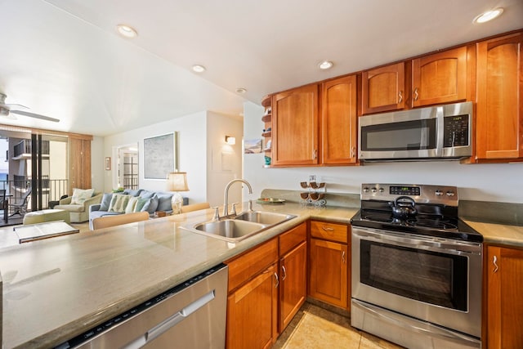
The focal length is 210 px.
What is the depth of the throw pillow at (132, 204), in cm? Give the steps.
Edges: (133, 196), (129, 213)
Physical span: about 35.9 cm
Apparent span = sqrt((133 - 129)^2 + (213 - 196)^2) = 17 px
Depth = focal length * physical span / apparent span = 210 * 35.9 / 17 = 443.5 cm
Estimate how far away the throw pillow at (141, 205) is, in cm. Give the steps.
Edges: (135, 204), (150, 204)
Physical span: about 28.3 cm
Apparent span = 150 - 135 = 15 px
Depth = focal length * physical span / apparent span = 210 * 28.3 / 15 = 396.2 cm
